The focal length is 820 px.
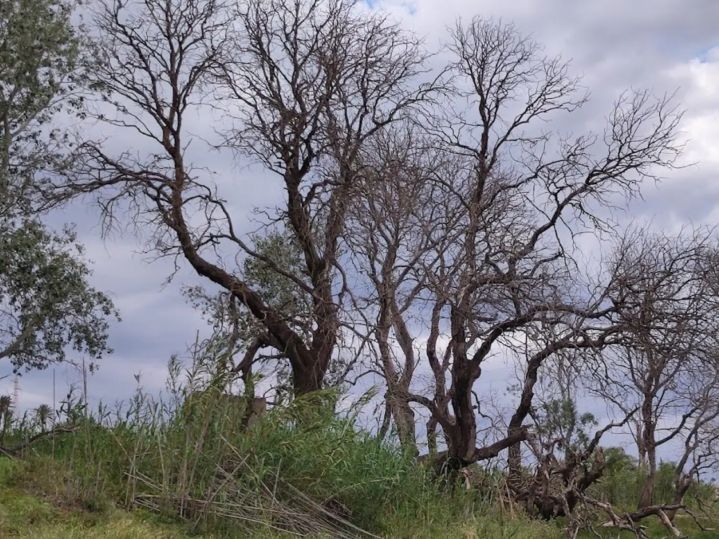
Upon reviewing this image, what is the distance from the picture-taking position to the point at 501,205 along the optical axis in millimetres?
16008

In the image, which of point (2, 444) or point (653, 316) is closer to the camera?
point (2, 444)

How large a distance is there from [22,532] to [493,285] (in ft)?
29.4

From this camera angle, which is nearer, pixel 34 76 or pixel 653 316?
pixel 653 316

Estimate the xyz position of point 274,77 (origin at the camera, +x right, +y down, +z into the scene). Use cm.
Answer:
(-159, -358, 1531)

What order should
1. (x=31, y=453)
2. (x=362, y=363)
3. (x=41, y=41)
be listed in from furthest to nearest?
(x=41, y=41) → (x=362, y=363) → (x=31, y=453)

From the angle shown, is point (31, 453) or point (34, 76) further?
point (34, 76)

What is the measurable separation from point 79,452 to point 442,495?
5265 millimetres

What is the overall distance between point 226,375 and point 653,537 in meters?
12.2

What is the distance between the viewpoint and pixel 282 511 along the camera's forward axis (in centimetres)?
916

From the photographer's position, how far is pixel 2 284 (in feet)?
55.6

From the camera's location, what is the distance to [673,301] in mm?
13942

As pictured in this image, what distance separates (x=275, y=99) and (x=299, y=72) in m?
0.67

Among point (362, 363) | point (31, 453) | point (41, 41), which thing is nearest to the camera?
point (31, 453)

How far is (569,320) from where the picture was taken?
1367 centimetres

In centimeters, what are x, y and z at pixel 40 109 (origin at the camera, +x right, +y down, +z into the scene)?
(-697, -350, 1788)

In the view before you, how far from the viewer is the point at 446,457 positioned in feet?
48.1

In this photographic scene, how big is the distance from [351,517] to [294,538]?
1.58 m

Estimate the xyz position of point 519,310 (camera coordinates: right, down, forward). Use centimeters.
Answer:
(268, 69, 1385)

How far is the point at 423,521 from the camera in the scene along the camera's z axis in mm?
10627

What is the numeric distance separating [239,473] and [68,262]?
9299mm

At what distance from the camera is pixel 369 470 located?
34.0ft

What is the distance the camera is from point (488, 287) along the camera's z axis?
14.4m
